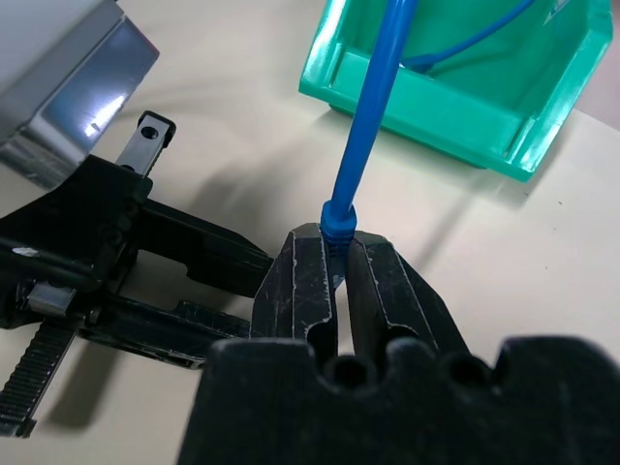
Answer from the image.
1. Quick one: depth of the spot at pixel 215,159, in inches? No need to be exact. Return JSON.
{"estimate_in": 7}
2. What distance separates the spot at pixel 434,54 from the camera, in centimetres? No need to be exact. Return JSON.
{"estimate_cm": 23}
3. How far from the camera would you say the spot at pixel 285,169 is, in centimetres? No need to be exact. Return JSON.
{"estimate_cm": 19}
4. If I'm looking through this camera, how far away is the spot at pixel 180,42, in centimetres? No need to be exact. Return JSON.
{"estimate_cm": 22}
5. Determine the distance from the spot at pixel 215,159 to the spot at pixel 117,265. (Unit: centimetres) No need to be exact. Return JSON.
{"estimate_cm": 7}
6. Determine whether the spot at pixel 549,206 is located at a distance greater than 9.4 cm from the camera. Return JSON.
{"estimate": true}
